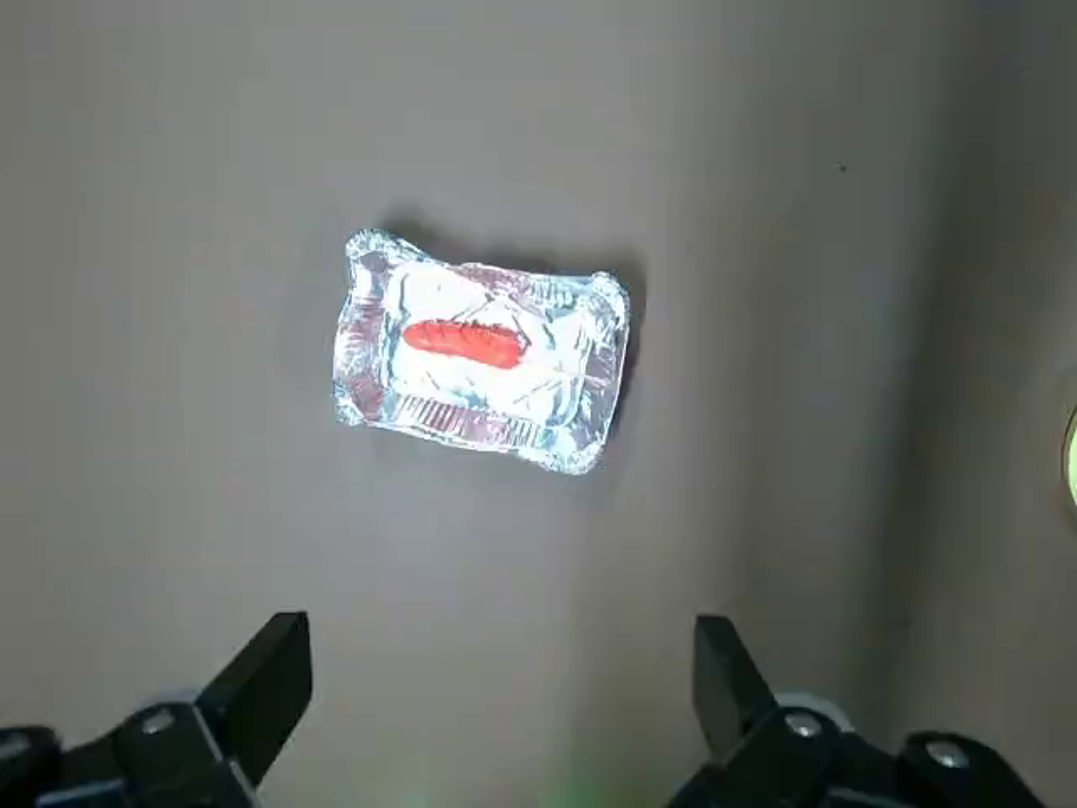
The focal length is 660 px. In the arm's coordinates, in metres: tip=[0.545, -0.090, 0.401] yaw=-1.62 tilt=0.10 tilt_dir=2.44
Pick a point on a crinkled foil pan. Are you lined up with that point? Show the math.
Crinkled foil pan: at (593, 393)
Where the gripper would land: (567, 378)
Offset right in the picture ≈ 0.021 m
Offset up in the picture ≈ -0.010 m
Picture right, in the arm's axes = (cos(yaw), sin(yaw)) = (cos(-1.62), sin(-1.62)) = (-0.049, -0.999)
Picture up, in the arm's axes = (-sin(yaw), cos(yaw)) = (0.999, -0.049)
Move = offset right × picture right + offset up × picture up = 0.021 × (-0.049, -0.999) + (-0.010) × (0.999, -0.049) = (-0.011, -0.020) m
New position = tip + move = (0.545, -0.090) + (-0.011, -0.020) = (0.534, -0.110) m
Distance to move = √((-0.011)² + (-0.020)²) = 0.023 m
Lined up (within 0.02 m)? 0.023 ≥ 0.02, so no
